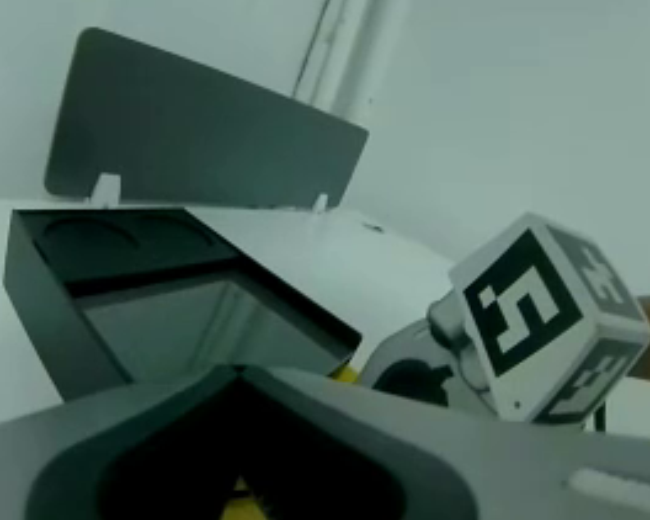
Prompt: is the camera less than 80 cm away from the surface at (x=1, y=82)
Response: Yes.

Prompt: Let me know the depth of the surface at (x=528, y=50). Give it in centimeters. No need to be exact.
Response: It's 92 cm away.

Prompt: Tell me which of the surface at (x=419, y=385) and the surface at (x=121, y=240) is more distant from the lens.
Response: Probably the surface at (x=121, y=240).

